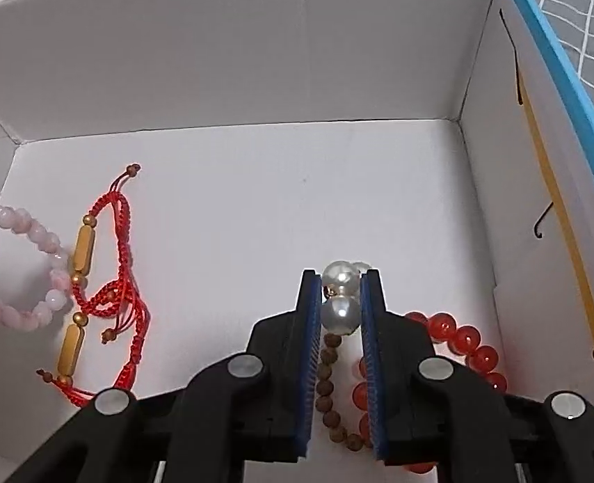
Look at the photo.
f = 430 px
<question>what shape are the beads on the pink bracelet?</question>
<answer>they're round, like little balls.</answer>
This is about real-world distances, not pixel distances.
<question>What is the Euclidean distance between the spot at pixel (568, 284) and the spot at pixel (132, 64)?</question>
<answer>approx 239 mm</answer>
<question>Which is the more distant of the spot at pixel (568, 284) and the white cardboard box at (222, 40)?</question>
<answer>Probably the white cardboard box at (222, 40).</answer>
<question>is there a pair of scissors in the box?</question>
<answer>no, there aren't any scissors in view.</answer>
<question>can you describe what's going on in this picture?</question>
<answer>a black gripper is reaching into a white box with several bracelets in it. its two fingers are closed around some pearly white beads, with brown and red beads close by. a red braided cord piece and a pink beaded one are over on the left.</answer>
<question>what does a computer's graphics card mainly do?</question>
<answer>it mainly handles drawing images and video for the screen.</answer>
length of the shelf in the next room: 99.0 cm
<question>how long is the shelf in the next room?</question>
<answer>the shelf in the next room is 99.0 cm long.</answer>
